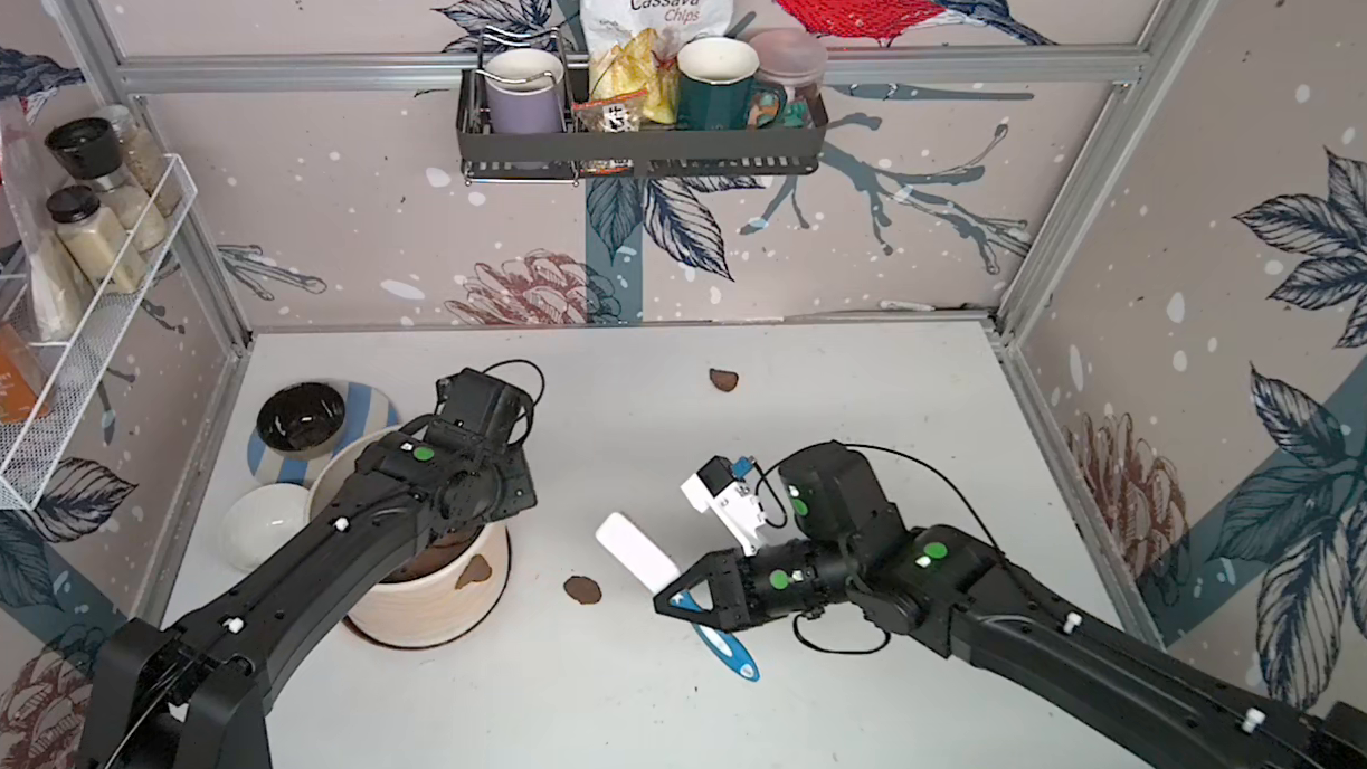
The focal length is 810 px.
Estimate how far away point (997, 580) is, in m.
0.553
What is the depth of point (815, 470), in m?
0.623
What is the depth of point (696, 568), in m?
0.706
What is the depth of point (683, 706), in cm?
87.3
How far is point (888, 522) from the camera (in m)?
0.621
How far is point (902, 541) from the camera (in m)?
0.631
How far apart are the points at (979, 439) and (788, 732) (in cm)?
50.4
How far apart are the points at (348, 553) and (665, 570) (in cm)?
31.9
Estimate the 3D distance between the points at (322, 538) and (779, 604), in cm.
36.6
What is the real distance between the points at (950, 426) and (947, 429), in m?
0.008
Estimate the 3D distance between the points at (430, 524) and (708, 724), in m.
0.434
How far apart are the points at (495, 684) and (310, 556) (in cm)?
43.5
